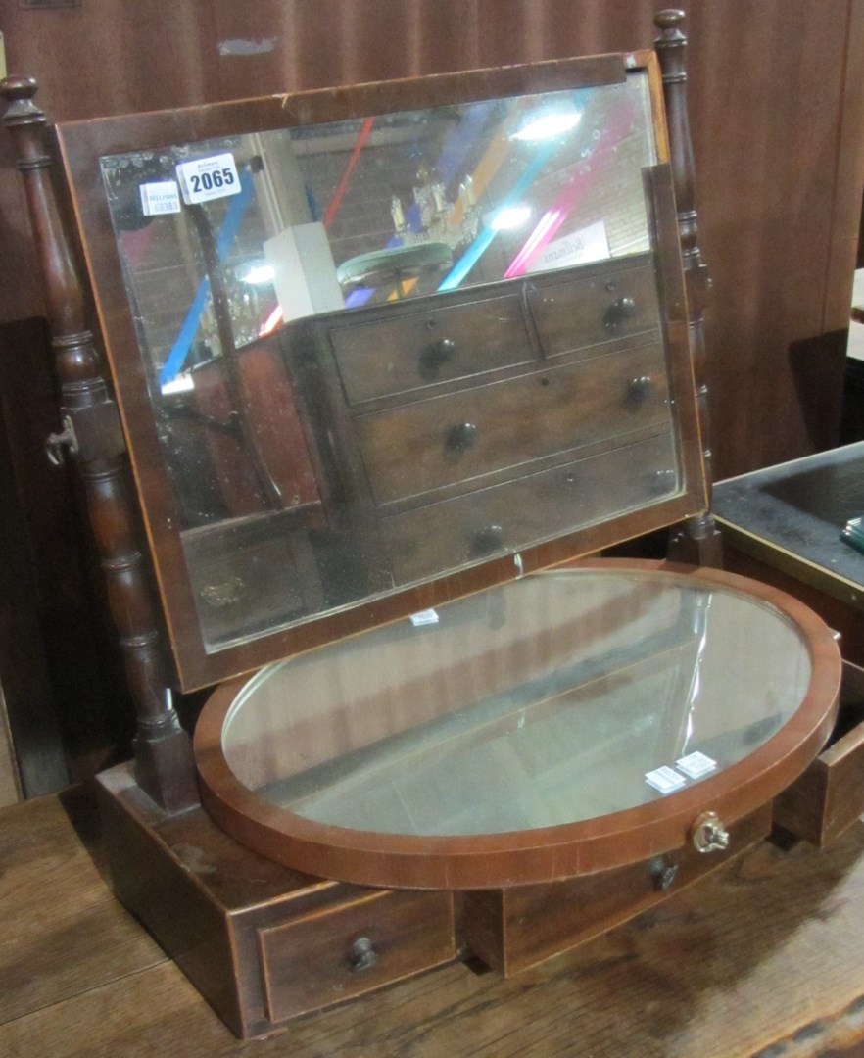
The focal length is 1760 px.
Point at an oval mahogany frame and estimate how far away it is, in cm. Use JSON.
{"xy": [549, 841], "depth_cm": 125.6}
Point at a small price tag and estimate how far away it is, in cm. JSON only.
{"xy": [209, 177], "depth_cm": 133.2}
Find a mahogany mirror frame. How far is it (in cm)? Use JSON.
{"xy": [135, 389], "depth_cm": 130.2}
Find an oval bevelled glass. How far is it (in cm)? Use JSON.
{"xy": [522, 705], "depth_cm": 149.6}
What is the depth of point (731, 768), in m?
1.34
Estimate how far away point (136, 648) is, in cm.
135.3
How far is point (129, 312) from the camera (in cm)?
129.7
